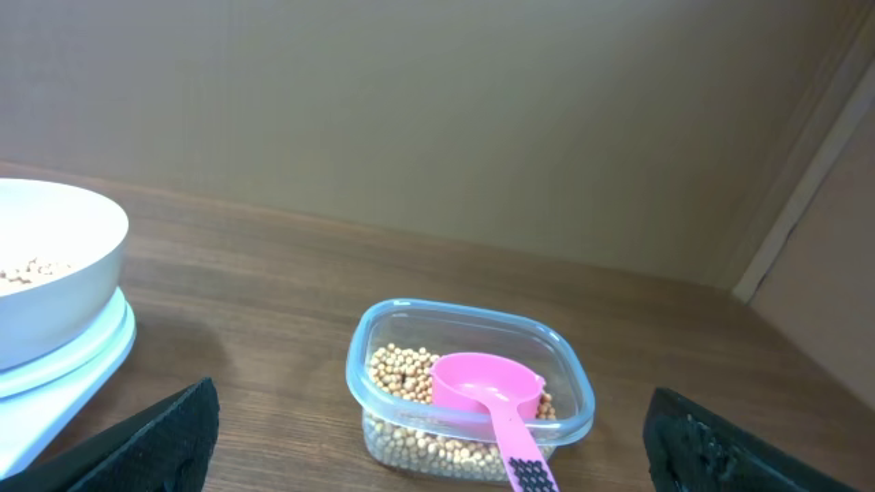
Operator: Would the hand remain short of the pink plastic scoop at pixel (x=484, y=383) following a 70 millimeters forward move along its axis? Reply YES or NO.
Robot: YES
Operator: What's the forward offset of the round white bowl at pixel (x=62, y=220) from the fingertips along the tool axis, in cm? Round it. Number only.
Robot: 24
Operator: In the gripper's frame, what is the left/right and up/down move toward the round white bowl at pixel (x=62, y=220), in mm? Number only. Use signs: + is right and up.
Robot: [-283, -50]
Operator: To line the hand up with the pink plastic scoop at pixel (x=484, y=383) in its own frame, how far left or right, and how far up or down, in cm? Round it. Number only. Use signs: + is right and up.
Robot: [+4, -16]
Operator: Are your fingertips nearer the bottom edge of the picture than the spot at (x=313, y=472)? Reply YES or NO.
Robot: NO
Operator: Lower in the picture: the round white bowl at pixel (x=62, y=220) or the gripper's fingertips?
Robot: the gripper's fingertips
